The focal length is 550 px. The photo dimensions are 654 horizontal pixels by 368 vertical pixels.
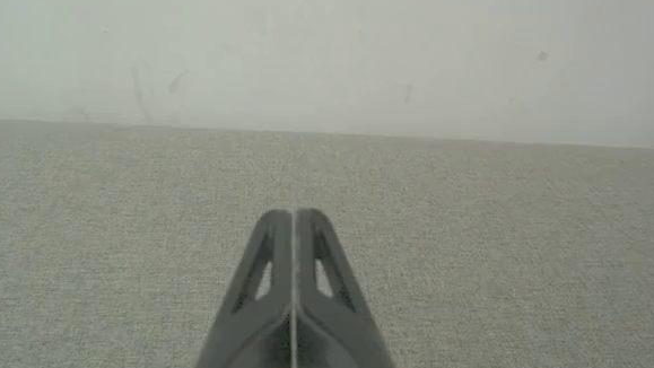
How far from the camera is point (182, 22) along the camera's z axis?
0.507 meters

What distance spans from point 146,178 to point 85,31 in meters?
0.225

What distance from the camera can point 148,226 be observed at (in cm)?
31.6

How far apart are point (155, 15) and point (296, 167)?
0.742 ft

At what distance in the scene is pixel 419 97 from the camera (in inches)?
21.97

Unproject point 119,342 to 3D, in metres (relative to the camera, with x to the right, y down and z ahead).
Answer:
(-0.092, 0.070, 0.241)

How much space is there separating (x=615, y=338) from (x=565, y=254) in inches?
2.55

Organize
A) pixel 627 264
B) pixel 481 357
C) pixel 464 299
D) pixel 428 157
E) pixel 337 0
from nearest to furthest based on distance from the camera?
pixel 481 357 → pixel 464 299 → pixel 627 264 → pixel 428 157 → pixel 337 0

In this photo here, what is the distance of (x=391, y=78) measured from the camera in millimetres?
546

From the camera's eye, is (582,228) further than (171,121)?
No

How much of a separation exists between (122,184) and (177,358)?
0.157 m

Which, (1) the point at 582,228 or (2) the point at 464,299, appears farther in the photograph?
(1) the point at 582,228

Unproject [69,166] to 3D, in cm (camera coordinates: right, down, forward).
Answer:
(-17.6, -1.2, 37.4)

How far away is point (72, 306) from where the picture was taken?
0.849 feet

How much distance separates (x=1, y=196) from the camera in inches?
13.29

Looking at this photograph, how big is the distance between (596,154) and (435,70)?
170 millimetres

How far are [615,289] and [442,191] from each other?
0.121 m

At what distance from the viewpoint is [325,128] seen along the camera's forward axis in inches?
22.41

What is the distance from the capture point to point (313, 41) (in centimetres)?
52.3

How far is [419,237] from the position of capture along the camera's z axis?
1.071 ft

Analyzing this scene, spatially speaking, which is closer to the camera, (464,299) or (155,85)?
(464,299)

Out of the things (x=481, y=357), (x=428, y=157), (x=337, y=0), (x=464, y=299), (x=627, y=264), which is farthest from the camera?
(x=337, y=0)

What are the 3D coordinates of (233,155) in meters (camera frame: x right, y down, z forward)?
(-0.068, -0.021, 0.401)
